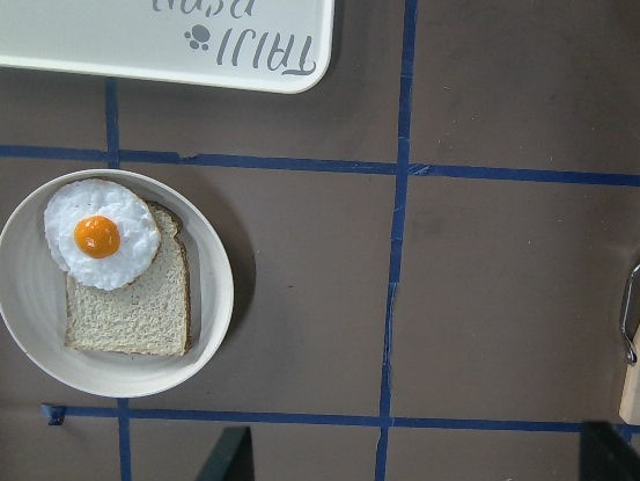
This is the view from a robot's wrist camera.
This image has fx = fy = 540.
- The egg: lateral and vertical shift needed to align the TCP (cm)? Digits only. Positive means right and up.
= [-23.1, +4.0]
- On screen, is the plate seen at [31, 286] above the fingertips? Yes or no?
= Yes
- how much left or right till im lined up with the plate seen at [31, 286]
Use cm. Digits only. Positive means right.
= -30.9
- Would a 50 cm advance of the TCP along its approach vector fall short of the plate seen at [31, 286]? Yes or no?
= No
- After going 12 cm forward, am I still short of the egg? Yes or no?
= Yes
